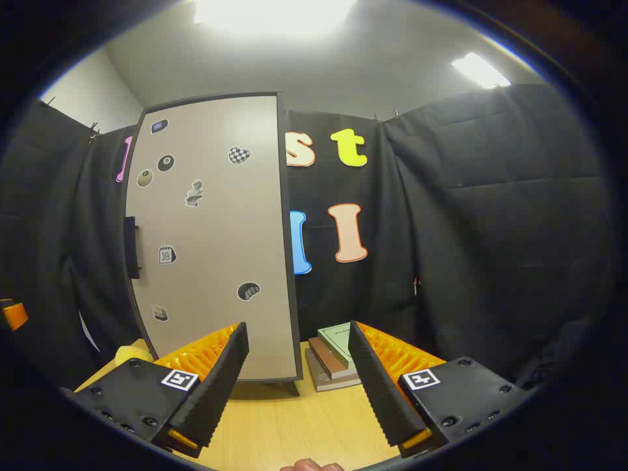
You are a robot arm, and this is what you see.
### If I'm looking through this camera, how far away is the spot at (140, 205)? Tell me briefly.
About 339 millimetres.

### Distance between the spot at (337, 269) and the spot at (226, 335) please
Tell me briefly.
About 962 millimetres, straight-line.

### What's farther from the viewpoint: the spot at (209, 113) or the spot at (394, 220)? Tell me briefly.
The more distant is the spot at (394, 220).

